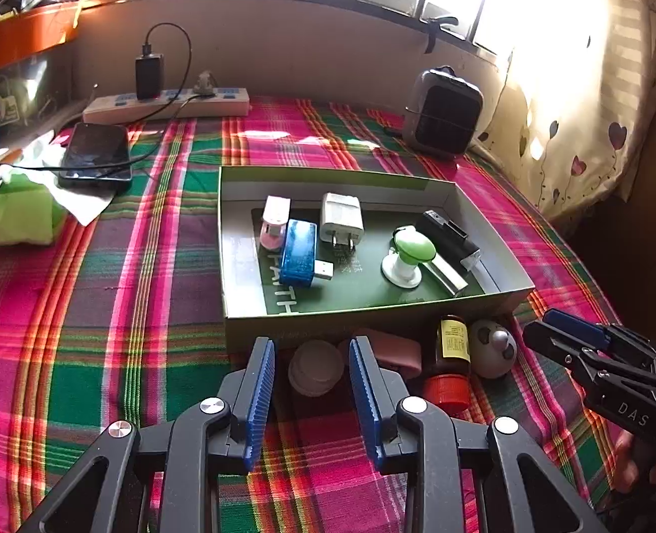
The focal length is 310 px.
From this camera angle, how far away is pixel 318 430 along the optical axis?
14.8cm

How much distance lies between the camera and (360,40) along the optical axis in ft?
1.58

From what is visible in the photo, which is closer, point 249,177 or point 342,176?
point 249,177

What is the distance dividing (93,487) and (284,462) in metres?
0.10

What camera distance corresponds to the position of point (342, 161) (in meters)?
0.36

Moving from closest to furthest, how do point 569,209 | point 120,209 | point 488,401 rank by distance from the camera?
point 488,401
point 120,209
point 569,209

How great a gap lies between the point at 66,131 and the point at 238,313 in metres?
0.43

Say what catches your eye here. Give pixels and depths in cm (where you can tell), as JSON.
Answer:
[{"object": "shallow green box", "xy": [360, 323], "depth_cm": 17.1}, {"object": "phone", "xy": [95, 156], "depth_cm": 23.5}, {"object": "green tissue pack", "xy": [15, 216]}, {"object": "green-topped knob", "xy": [410, 251], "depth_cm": 21.4}, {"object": "brown bottle", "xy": [451, 352], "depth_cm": 16.4}, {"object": "white charger", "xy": [341, 221], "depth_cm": 23.8}]

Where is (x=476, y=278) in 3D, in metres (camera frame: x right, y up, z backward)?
(0.137, -0.011, -0.263)

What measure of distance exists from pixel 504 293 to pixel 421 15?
23.32 inches

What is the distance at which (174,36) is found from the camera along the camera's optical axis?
0.40 m

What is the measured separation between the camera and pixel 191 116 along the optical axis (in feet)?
1.23

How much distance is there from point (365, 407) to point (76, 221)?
0.27 metres

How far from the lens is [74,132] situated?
0.799 feet

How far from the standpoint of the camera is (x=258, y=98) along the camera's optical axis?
483 millimetres

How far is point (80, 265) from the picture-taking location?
0.572 ft

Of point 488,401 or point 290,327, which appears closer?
point 290,327

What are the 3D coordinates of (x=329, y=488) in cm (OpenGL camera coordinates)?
(0.3, -11.1, -12.6)
